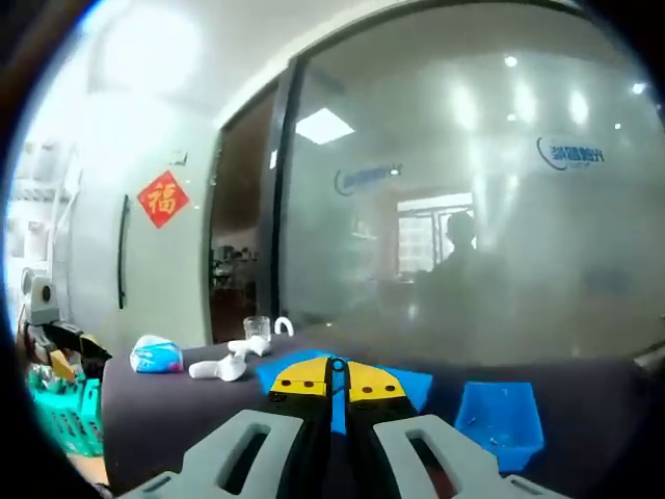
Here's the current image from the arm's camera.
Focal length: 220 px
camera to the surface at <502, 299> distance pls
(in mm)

Roughly 418 millimetres.

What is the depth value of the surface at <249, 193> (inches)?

About 46.6 inches.

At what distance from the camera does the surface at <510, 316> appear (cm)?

I'd estimate 40.2 centimetres.

